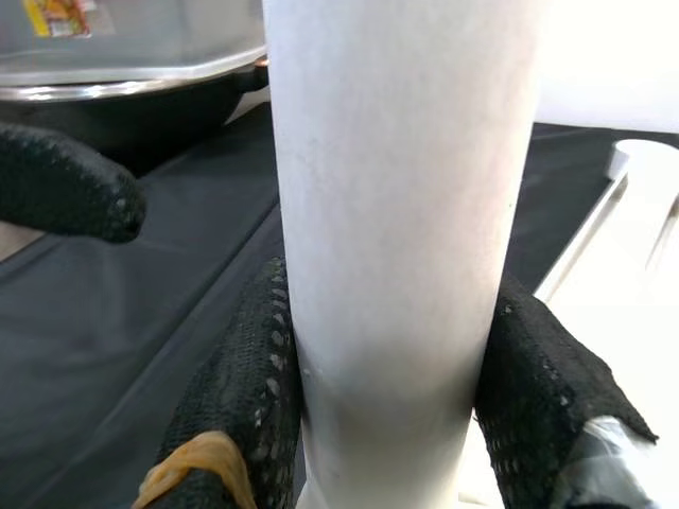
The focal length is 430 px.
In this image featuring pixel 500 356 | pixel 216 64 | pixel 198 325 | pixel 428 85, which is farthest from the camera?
pixel 216 64

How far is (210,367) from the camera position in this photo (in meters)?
0.06

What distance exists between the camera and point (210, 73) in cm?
54.4

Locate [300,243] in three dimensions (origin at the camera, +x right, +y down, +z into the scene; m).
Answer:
(-0.005, -0.001, 0.059)

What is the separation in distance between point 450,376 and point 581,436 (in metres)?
0.02

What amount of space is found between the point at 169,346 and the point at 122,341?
0.04 m

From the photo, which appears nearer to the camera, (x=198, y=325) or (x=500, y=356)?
(x=500, y=356)

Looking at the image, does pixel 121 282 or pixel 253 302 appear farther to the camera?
pixel 121 282

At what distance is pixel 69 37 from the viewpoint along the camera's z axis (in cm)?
49.9

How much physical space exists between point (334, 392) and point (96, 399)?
0.875ft

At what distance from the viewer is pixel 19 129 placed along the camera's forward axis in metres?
0.10

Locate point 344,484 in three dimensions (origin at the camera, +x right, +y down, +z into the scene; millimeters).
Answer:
(1, 44, 80)

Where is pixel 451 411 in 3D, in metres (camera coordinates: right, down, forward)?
(0.018, 0.026, 0.070)

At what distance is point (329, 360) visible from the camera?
6.3 centimetres

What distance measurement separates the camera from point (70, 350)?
304mm

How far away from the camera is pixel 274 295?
7.4 centimetres

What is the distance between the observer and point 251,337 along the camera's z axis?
0.217 ft

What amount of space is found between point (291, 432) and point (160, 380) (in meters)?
0.25

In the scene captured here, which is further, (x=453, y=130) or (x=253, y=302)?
(x=253, y=302)

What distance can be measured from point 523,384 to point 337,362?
0.090ft

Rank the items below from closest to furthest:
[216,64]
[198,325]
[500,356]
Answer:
[500,356] → [198,325] → [216,64]

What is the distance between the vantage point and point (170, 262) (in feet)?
1.24

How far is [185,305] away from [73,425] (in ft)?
0.35
